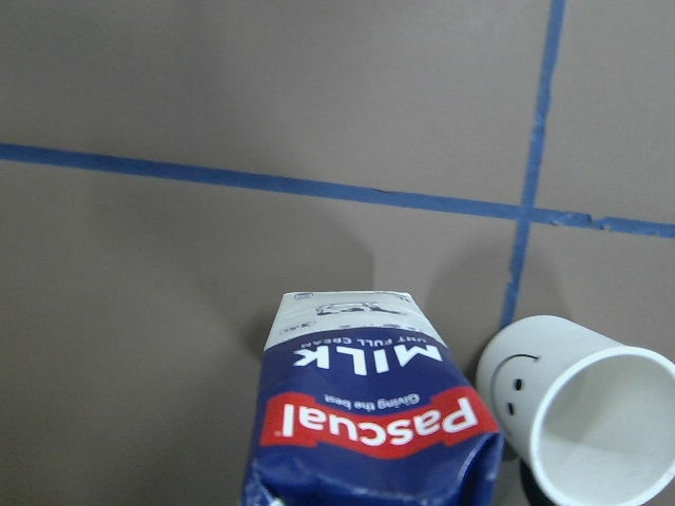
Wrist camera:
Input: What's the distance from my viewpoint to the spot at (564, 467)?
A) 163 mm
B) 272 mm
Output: B) 272 mm
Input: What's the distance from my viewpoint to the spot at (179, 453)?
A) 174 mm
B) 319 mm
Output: B) 319 mm
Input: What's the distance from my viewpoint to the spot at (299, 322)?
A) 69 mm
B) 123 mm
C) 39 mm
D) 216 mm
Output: D) 216 mm
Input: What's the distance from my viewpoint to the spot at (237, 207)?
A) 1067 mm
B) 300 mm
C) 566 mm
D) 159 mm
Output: B) 300 mm
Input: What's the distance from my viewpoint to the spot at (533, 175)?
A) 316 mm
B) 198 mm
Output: A) 316 mm
